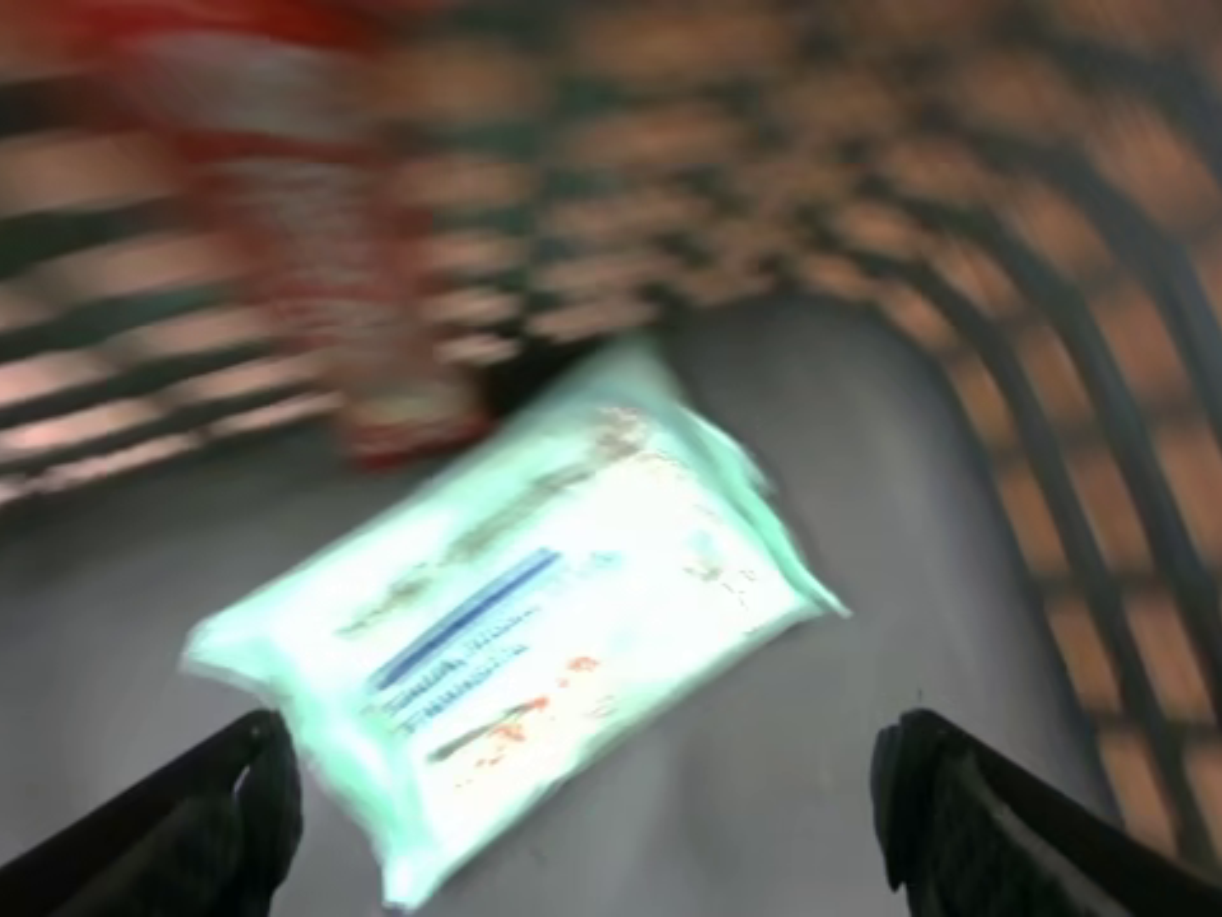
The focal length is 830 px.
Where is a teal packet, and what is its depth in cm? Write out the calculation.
Pixel: (497, 627)
Endpoints: (418, 490), (601, 750)
Size in the image = √((601 − 418)² + (750 − 490)²) = 318 px
Actual size ≈ 7.1 cm
Depth = focal length × actual size ÷ size in the image = 830 × 7.1 ÷ 318 = 18.5 cm
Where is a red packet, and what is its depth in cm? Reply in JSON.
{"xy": [235, 75], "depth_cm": 8.6}
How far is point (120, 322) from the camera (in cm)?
12.5
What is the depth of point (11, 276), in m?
0.105
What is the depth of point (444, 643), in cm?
18.0
